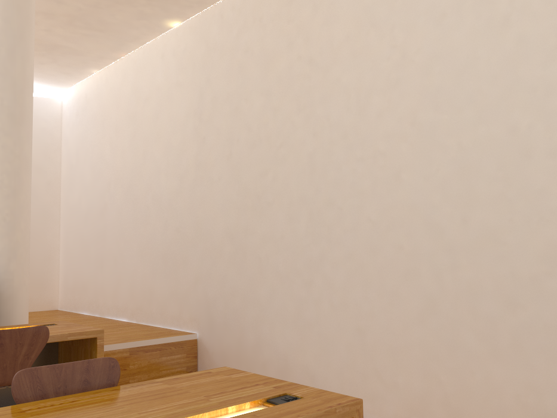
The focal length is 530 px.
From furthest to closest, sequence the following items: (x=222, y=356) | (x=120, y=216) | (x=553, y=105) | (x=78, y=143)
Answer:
1. (x=78, y=143)
2. (x=120, y=216)
3. (x=222, y=356)
4. (x=553, y=105)

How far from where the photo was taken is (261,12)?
4490 millimetres

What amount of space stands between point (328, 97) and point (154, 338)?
2580 mm

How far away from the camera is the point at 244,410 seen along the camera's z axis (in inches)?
66.4

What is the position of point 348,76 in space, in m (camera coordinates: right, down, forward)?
(0.49, -0.93, 3.72)

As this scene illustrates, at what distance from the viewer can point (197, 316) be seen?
196 inches

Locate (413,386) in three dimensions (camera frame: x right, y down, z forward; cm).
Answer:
(82, 107, 320)

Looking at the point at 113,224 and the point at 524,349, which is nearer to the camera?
the point at 524,349

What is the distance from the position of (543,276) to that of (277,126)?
232 cm

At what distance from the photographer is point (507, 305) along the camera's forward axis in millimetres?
2796

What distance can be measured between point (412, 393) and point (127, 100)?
4.73m

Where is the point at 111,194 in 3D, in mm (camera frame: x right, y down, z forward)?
(-2049, -172, 6528)

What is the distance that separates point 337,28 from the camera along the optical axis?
12.5 feet

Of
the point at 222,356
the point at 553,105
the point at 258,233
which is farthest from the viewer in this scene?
the point at 222,356

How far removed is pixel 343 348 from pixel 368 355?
0.22m

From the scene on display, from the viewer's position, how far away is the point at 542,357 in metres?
2.65

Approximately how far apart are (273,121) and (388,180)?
1.27 m

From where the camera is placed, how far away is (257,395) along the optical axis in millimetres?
1790

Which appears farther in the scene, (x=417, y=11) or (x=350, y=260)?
(x=350, y=260)

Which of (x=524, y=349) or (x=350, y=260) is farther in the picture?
(x=350, y=260)

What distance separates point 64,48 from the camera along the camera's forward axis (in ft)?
20.5

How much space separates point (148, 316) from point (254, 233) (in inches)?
78.8

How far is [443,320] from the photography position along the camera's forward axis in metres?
3.07
